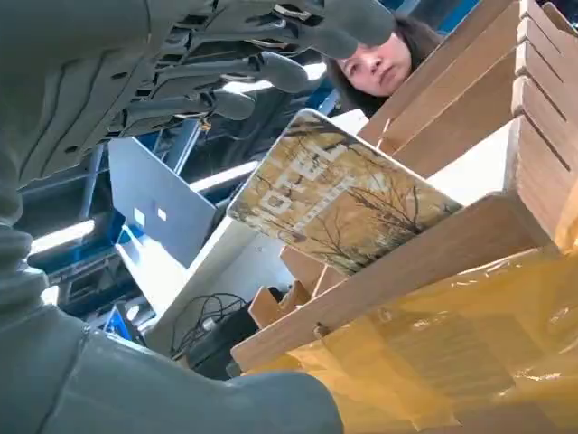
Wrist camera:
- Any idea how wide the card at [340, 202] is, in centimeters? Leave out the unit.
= 4.5
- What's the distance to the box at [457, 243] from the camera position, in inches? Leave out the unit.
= 3.7
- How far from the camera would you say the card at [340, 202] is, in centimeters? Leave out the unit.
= 10.1
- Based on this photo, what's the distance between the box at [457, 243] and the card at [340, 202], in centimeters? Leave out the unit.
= 3.0
